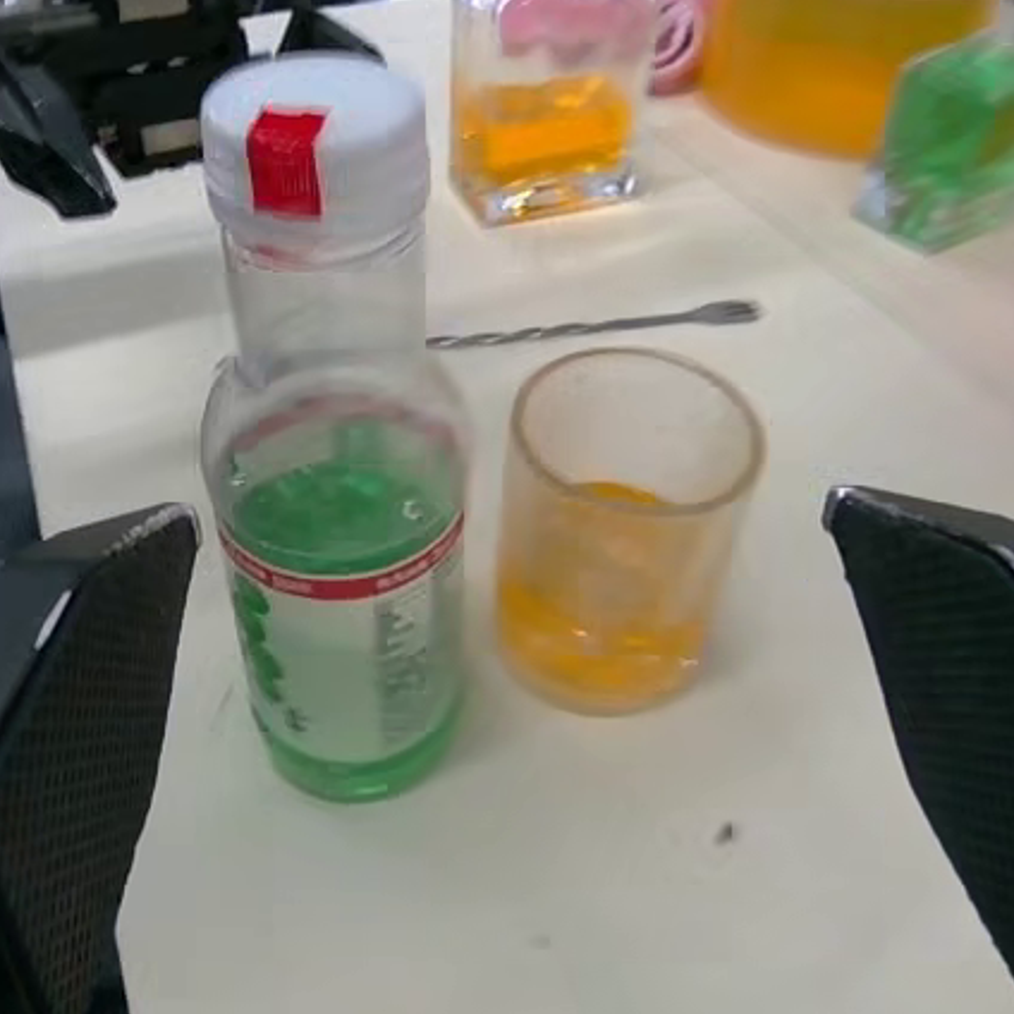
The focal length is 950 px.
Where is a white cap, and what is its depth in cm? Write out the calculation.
Pixel: (326, 127)
Edges: (204, 148), (426, 148)
Size in pixels = 426 - 204 = 222 px
Real size ~ 3.7 cm
Depth = focal length * real size / size in pixels = 950 * 3.7 / 222 = 15.8 cm
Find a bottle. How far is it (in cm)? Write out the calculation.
Pixel: (333, 422)
Edges: (204, 426), (465, 426)
Size in pixels = 465 - 204 = 261 px
Real size ~ 5.6 cm
Depth = focal length * real size / size in pixels = 950 * 5.6 / 261 = 20.4 cm
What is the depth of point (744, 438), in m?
0.25
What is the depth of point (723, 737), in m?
0.29
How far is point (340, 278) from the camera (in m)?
0.17
